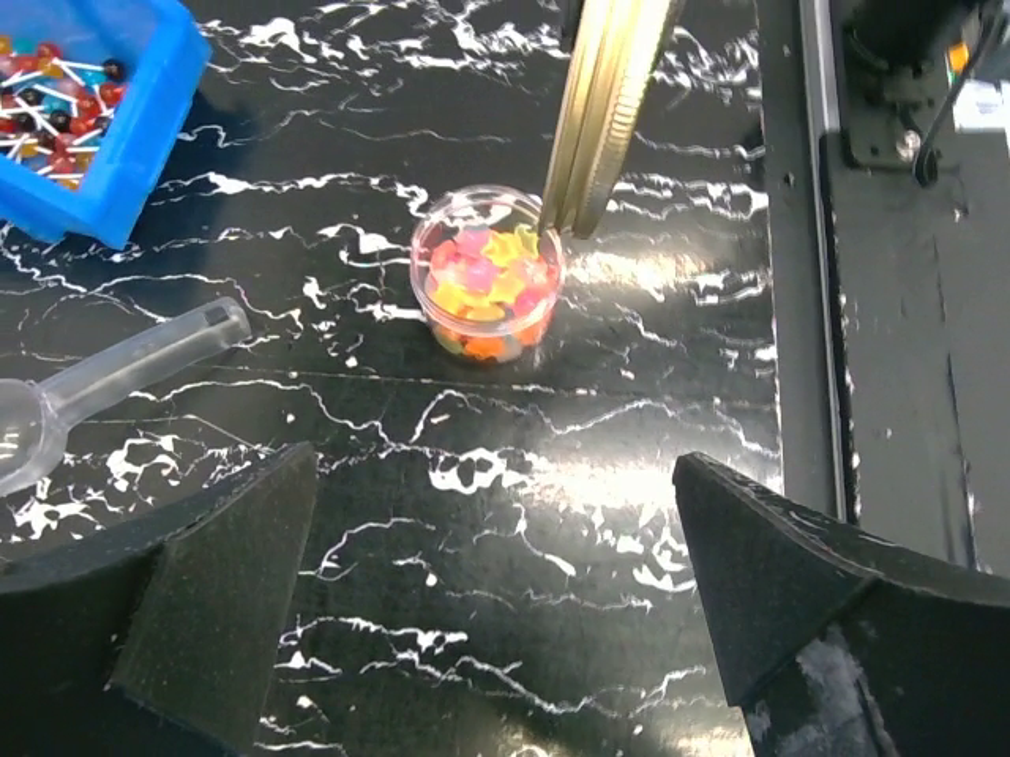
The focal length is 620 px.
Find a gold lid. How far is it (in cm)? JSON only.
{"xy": [619, 38], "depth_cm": 13.2}
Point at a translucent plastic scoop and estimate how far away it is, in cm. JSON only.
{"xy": [40, 413], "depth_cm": 33.3}
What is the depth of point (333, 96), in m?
0.425
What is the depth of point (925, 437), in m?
0.354
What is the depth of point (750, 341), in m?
0.374
